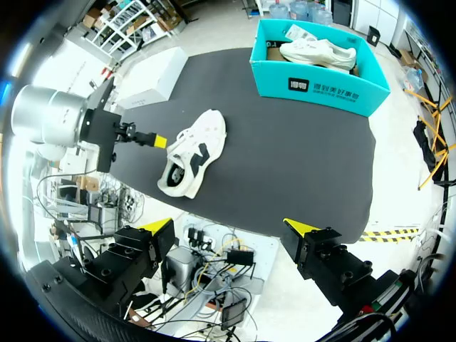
- Estimate the shoe @ (198, 145)'s real width, not how big it looks in the image.
- 11.9 centimetres.
- Tell me the distance from the viewpoint to the shoe @ (198, 145).
- 40.5 centimetres.
